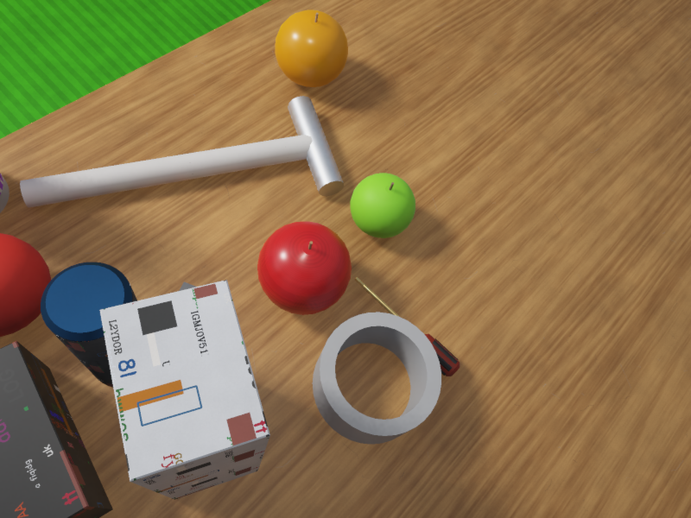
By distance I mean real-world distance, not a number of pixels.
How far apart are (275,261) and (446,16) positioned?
18.10 inches

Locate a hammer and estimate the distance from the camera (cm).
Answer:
[199,165], 51.9 cm

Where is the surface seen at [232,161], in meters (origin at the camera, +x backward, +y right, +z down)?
(-0.529, -0.110, -0.096)

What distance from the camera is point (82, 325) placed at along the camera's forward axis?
1.070ft

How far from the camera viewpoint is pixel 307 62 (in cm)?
56.2

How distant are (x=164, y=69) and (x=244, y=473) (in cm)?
42.9

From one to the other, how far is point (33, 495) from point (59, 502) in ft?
0.053

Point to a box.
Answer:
(184,390)

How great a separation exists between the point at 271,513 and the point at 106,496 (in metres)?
0.123

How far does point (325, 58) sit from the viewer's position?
0.563 m

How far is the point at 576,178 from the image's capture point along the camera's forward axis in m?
0.627

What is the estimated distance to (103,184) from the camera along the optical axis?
19.48 inches

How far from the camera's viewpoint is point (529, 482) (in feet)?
1.528

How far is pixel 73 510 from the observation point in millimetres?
335

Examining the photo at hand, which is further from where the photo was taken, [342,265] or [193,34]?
[193,34]

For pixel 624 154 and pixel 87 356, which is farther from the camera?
pixel 624 154

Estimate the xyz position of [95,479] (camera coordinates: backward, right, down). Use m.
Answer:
(-0.395, -0.182, 0.161)

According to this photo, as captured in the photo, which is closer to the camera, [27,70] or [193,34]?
[27,70]

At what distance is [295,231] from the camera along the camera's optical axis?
1.479 feet
